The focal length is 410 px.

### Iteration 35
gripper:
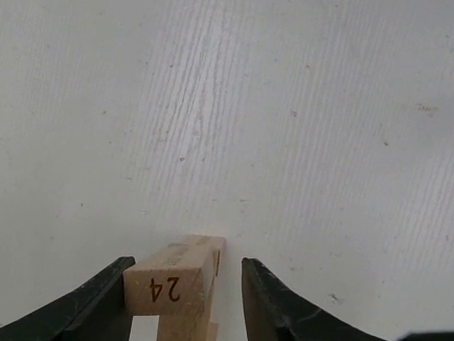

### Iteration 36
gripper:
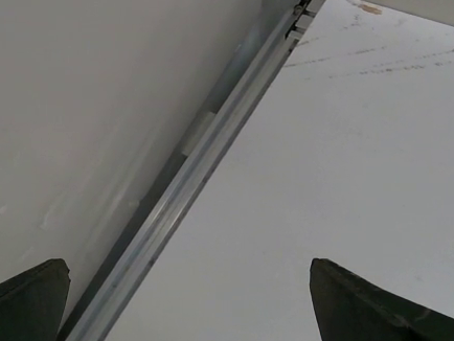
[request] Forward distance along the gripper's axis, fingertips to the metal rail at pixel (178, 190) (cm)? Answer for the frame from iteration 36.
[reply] Approx. 26.6 cm
